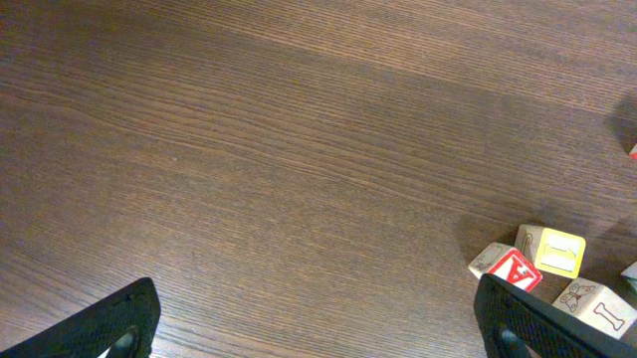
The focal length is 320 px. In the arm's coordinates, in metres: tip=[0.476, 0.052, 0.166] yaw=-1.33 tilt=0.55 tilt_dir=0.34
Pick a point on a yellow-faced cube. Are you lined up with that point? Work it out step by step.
Yellow-faced cube: pixel (559, 252)
Where the gripper would land: (329, 241)
Gap right in the image ≈ 0.164 m
Gap up in the image ≈ -0.002 m
Image right, in the arm's axes = (cos(yaw), sin(yaw)) = (cos(-1.33), sin(-1.33)) = (0.238, -0.971)
Image up, in the arm's axes = (-sin(yaw), cos(yaw)) = (0.971, 0.238)
Move = gap right * image right + gap up * image up = 0.164 * (0.238, -0.971) + (-0.002) * (0.971, 0.238) = (0.037, -0.160) m
Goal = tip + move = (0.476, 0.052) + (0.037, -0.160) = (0.513, -0.108) m
Length of the move = sqrt(0.037^2 + (-0.160)^2) = 0.164 m
Lined up (within 0.02 m)? 0.164 >= 0.02, so no
